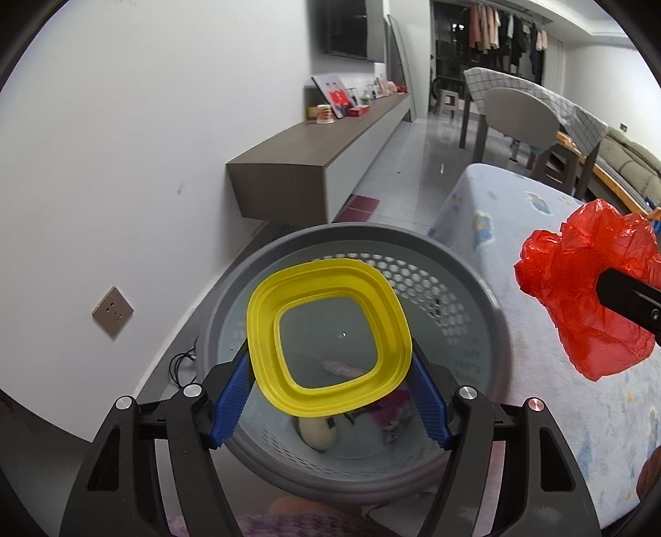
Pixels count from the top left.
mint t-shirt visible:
no
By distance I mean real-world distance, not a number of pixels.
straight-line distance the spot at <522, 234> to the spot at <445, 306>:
18.6 cm
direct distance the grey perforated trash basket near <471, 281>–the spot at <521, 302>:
7.3 cm
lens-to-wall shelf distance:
66.4 cm
